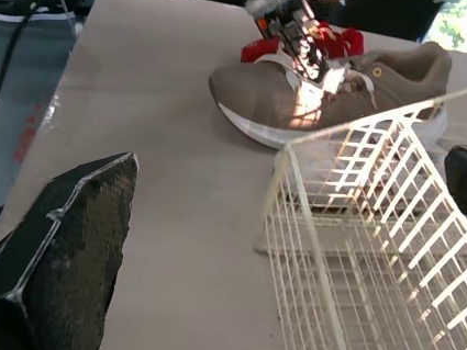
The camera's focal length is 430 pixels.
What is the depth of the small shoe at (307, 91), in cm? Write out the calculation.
Actual size ≈ 22.9 cm
Edge pixels: (225, 114), (447, 53)
Apparent size = √((447 - 225)² + (114 - 53)²) = 230 px
Depth = focal length × actual size / apparent size = 430 × 22.9 / 230 = 42.8 cm
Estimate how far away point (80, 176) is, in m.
0.08
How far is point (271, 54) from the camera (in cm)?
43.6
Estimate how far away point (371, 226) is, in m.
0.34
